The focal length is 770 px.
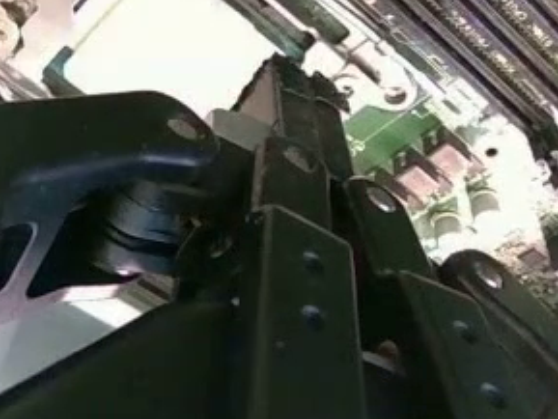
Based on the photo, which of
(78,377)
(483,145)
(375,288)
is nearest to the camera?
(78,377)

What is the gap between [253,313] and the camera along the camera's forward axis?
0.264 feet

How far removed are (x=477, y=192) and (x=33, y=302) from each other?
14.3 centimetres

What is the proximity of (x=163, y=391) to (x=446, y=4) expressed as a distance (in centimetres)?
12.3

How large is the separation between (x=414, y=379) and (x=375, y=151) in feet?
0.384

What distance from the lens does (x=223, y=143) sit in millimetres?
120

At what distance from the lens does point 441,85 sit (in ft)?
0.611

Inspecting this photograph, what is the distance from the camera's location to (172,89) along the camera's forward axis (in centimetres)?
18.1

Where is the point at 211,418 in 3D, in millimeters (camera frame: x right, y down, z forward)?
(-6, 19, 73)

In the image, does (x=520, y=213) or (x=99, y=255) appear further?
(x=520, y=213)

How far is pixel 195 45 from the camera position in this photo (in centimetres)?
17.2

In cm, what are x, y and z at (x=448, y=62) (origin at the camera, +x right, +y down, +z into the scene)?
(4.0, -3.5, 18.0)

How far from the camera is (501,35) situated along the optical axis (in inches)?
6.81

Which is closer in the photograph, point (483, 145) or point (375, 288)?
point (375, 288)

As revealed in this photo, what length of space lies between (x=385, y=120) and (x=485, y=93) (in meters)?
0.025

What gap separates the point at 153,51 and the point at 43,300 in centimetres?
8.9

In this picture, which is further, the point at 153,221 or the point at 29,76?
the point at 29,76

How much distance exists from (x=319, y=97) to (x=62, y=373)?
3.53 inches

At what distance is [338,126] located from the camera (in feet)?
0.469

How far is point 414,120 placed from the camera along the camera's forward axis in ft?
0.637

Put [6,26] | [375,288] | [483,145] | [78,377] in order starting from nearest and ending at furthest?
[78,377] → [375,288] → [6,26] → [483,145]

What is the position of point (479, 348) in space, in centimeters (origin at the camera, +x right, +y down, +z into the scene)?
(2.3, 1.6, 9.2)

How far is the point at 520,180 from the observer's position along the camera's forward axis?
0.207 m
